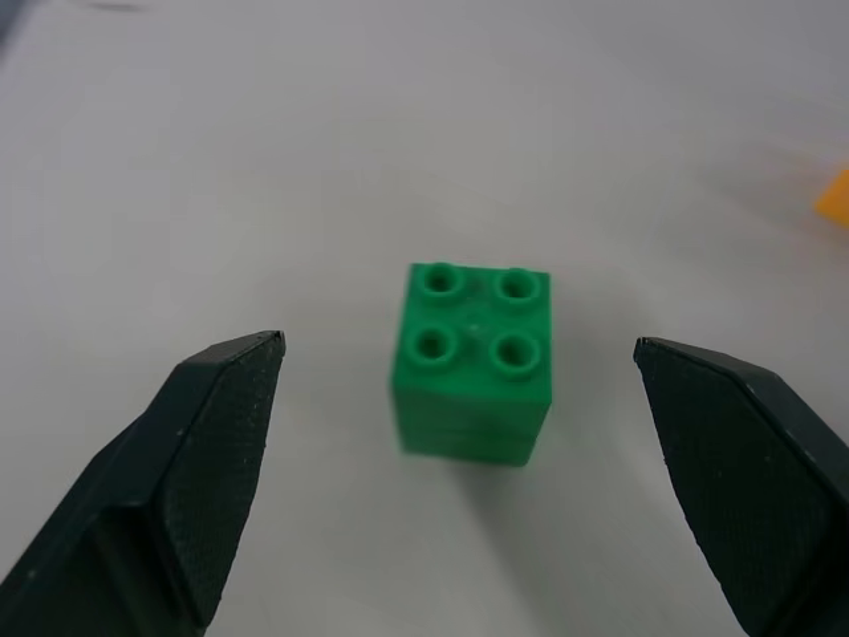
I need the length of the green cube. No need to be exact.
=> 4 cm
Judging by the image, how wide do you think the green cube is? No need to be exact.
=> 3 cm
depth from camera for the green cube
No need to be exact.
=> 10 cm
